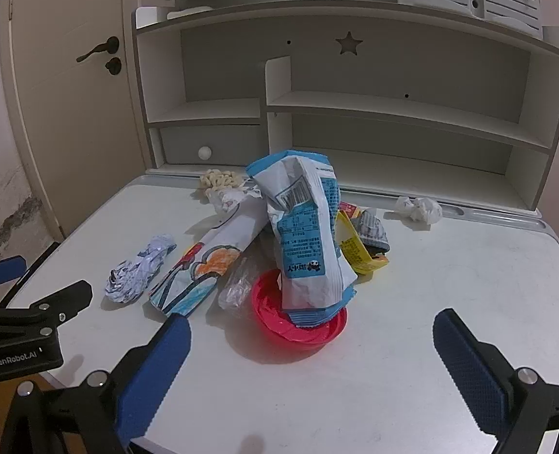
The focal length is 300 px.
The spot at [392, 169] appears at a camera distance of 20.3 in.
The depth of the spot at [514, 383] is 2.1 in.
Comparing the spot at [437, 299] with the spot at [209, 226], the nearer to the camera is the spot at [437, 299].
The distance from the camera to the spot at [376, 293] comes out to 11.3 in.
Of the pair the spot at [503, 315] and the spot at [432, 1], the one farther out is the spot at [432, 1].
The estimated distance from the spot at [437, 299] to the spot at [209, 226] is 11.8 in.
